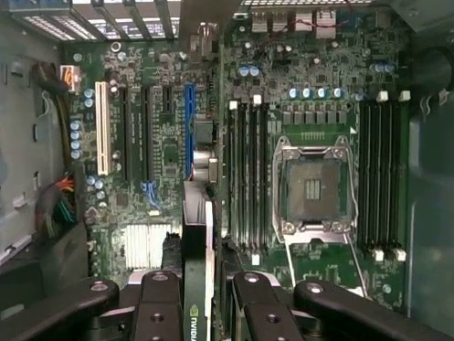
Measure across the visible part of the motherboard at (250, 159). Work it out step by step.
True span ~ 31.8 cm
Edge pixels: (72, 159), (406, 159)
Span in the image = 406 - 72 = 334 px
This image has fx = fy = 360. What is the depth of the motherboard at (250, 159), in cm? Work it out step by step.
Distance = focal length * true span / span in the image = 360 * 31.8 / 334 = 34.3 cm
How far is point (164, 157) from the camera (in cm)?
34.5
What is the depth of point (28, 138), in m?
0.277
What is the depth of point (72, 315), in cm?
8.6
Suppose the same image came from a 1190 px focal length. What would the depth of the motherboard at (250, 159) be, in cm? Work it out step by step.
Distance = focal length * true span / span in the image = 1190 * 31.8 / 334 = 113.3 cm
